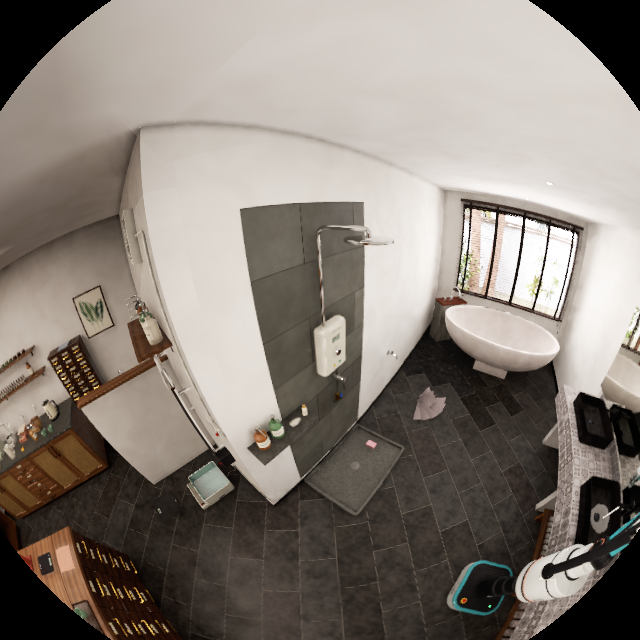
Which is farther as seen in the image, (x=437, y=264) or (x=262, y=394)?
(x=437, y=264)

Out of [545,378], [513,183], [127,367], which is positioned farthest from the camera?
[545,378]

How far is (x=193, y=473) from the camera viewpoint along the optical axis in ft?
5.56

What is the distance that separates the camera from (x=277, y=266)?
1.01 metres

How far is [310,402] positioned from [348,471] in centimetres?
102.9

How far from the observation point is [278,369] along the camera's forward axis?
1199 mm

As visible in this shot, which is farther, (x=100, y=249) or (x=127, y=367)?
(x=127, y=367)

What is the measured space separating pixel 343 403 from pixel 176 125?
2174 mm

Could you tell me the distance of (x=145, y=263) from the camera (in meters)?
0.79

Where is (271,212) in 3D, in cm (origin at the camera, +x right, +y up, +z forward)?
(-20.7, 46.0, 89.6)

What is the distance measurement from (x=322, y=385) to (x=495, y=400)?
8.452 feet

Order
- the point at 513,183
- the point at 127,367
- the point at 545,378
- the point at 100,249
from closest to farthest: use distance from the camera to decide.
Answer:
the point at 513,183
the point at 100,249
the point at 127,367
the point at 545,378

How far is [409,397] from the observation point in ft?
8.88

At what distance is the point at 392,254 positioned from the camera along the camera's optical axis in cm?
195.2

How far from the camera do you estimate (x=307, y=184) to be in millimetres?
995

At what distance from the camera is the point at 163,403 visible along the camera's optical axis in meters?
1.64

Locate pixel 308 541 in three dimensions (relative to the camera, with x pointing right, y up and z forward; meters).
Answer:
(-0.096, -1.841, 1.281)

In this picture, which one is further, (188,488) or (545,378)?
(545,378)

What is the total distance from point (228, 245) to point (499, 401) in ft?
11.43

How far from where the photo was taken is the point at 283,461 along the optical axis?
1.49m

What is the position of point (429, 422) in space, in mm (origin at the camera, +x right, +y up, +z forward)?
(1286, -1203, 2308)

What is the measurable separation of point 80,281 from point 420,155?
11.106 ft

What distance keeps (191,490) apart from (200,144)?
8.735 ft
